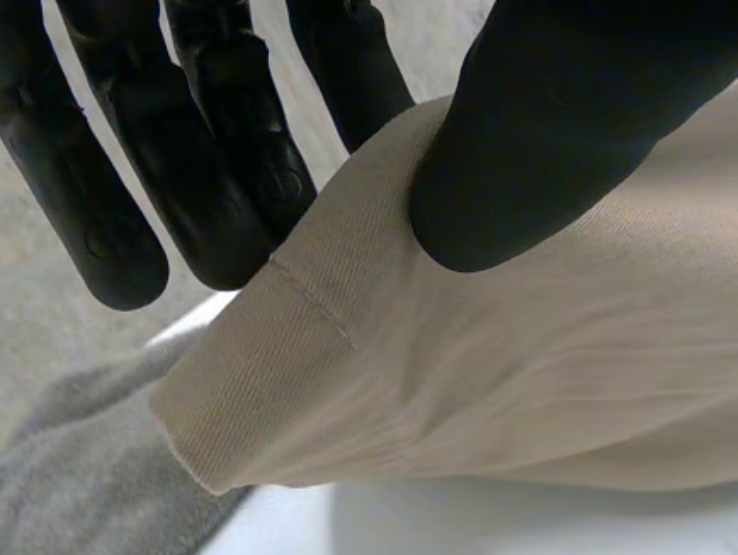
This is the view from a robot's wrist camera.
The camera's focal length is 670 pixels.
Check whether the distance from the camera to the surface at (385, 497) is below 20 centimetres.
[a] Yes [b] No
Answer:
[b]
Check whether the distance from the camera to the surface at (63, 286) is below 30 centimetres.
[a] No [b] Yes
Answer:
[a]
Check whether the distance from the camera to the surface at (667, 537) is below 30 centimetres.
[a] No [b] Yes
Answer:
[b]
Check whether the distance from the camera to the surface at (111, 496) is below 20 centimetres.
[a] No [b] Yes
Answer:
[a]
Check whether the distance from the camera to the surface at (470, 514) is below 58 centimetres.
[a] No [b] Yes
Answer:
[b]
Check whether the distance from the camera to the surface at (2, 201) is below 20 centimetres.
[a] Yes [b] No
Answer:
[b]
